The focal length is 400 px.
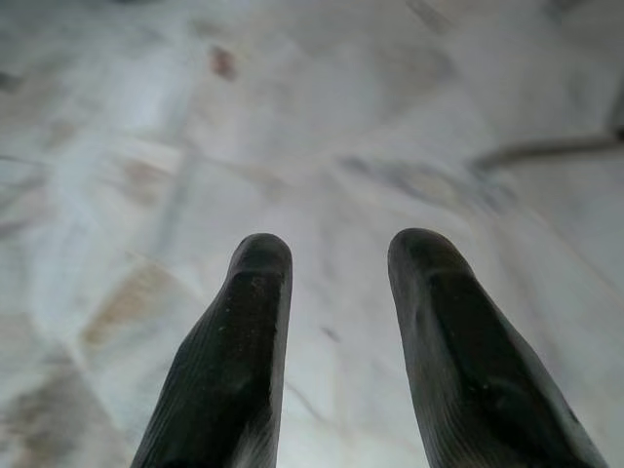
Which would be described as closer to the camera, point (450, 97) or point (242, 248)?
point (242, 248)

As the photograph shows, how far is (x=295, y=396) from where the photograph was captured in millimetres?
735

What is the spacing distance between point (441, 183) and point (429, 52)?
34.4cm

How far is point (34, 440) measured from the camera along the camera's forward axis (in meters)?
0.893

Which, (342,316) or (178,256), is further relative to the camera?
(178,256)

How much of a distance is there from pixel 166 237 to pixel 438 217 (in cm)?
64.2

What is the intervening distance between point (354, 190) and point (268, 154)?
250 mm

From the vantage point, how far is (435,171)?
820 mm

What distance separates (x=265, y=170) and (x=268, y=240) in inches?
34.52

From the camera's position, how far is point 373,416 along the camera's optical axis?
671 mm

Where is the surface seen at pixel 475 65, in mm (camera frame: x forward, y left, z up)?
(872, -362, 381)

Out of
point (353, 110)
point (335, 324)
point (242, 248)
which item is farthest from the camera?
point (353, 110)

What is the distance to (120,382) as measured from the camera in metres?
0.859

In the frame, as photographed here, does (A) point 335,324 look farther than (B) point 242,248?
Yes

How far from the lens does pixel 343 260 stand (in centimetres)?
80.7

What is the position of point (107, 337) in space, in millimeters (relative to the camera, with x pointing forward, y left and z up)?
(918, 477, -235)

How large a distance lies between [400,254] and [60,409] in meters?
1.075

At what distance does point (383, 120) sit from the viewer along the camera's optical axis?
89.8 centimetres

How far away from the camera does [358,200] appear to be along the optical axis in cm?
84.6

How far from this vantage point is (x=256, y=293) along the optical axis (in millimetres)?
69

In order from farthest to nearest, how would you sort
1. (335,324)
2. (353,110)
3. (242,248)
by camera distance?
(353,110), (335,324), (242,248)

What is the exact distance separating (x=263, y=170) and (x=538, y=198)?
0.599 m

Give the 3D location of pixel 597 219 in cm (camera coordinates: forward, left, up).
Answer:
(75.4, -54.8, 3.3)
